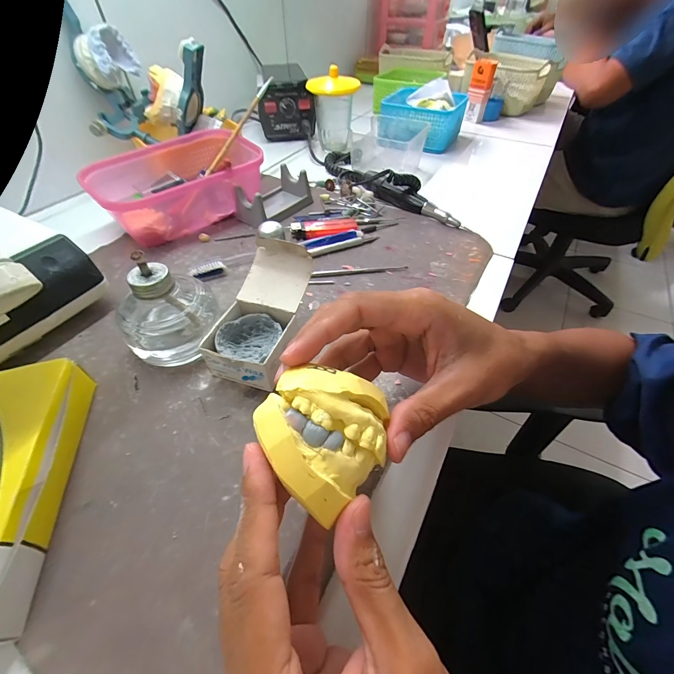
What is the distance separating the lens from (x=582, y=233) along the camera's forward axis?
1128mm

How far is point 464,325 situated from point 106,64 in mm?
531

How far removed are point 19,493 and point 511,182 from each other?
2.898ft

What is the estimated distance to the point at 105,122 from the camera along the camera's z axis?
422 mm

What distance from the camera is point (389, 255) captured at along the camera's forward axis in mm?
363

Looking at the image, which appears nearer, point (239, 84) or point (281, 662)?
point (281, 662)

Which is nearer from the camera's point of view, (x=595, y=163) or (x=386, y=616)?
(x=386, y=616)

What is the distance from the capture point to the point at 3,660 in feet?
0.50

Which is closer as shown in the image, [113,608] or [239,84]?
[113,608]

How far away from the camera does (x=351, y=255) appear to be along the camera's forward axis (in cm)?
36.4

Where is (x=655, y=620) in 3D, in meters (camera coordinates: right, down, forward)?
(0.192, 0.171, 0.194)

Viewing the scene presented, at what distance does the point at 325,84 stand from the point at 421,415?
55.5 centimetres

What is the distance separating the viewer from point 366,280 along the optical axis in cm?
33.4

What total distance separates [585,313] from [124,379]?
69.93 inches

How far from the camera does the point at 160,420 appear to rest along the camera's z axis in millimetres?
233

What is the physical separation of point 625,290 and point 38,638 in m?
2.19

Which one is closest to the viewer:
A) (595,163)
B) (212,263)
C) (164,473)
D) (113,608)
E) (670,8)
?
(113,608)

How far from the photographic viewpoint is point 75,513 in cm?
19.3

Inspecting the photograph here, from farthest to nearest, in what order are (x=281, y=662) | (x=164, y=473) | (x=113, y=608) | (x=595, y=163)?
(x=595, y=163) → (x=164, y=473) → (x=113, y=608) → (x=281, y=662)

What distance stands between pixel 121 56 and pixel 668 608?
0.75m

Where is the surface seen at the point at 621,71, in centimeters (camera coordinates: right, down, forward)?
(68.9, -64.1, 77.9)

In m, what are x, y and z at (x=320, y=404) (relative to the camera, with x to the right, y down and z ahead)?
(-0.007, 0.029, 0.136)

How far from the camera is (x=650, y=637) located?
19.1 centimetres
